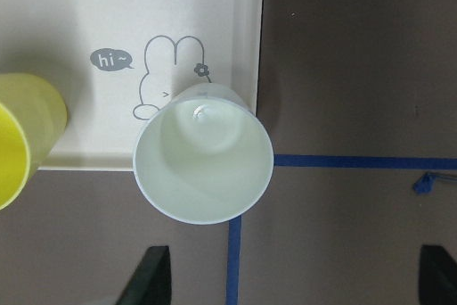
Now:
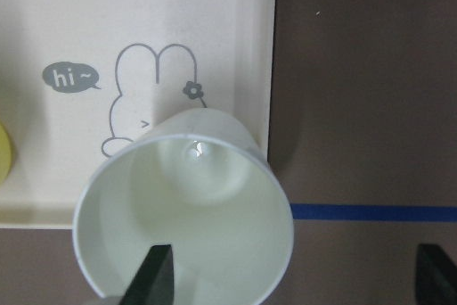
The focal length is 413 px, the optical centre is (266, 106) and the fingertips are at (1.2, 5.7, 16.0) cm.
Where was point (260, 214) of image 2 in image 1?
[251, 156]
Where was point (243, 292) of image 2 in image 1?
[238, 203]
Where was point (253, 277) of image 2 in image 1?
[245, 194]
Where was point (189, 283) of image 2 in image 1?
[202, 200]
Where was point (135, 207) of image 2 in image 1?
[165, 153]
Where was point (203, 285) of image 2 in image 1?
[211, 201]
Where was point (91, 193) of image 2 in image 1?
[140, 144]
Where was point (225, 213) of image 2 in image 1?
[227, 158]
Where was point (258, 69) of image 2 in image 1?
[249, 55]
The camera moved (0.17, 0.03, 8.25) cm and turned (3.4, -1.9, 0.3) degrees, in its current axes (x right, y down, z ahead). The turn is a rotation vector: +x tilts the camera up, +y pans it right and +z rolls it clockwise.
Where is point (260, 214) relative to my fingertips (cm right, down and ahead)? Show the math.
In image 1: (251, 156)
Lens distortion: small
Without the rotation = (251, 156) rotated by (-3.4, 1.9, -0.3) degrees = (265, 181)
Shift in y = 181 - 214 = -33 px
Pixels from centre = 181 - 106 = 75 px
Depth = (focal length × move down - pixels from centre × move ahead) / shift = (413 × 0.03 - 75 × 8.25) / (-33) = (12.39 - 618.75) / (-33) = -606.36 / (-33) = 18.4 cm
Right of the camera = (x - centre x) × depth / focal length = (260 - 266) × 18.4 / 413 = -0.3 cm
Down from the camera = (y - centre y) × depth / focal length = (214 - 106) × 18.4 / 413 = 4.8 cm
From the fingertips = (right, down, depth) - fingertips = (-0.3, 4.8, 18.4) - (1.2, 5.7, 16.0) = (-1.5, -0.9, 2.4) cm
Between the fingers? no
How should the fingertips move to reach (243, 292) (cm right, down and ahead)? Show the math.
In image 1: (238, 203)
Lens distortion: small
Without the rotation = (238, 203) rotated by (-3.4, 1.9, -0.3) degrees = (252, 229)
Shift in y = 229 - 292 = -63 px
Pixels from centre = 229 - 106 = 123 px
Depth = (focal length × move down - pixels from centre × move ahead) / shift = (413 × 0.03 - 123 × 8.25) / (-63) = (12.39 - 1014.75) / (-63) = -1002.36 / (-63) = 15.9 cm
Right of the camera = (x - centre x) × depth / focal length = (243 - 266) × 15.9 / 413 = -0.9 cm
Down from the camera = (y - centre y) × depth / focal length = (292 - 106) × 15.9 / 413 = 7.2 cm
From the fingertips = (right, down, depth) - fingertips = (-0.9, 7.2, 15.9) - (1.2, 5.7, 16.0) = (-2.1, 1.5, -0.1) cm
Between the fingers? maybe
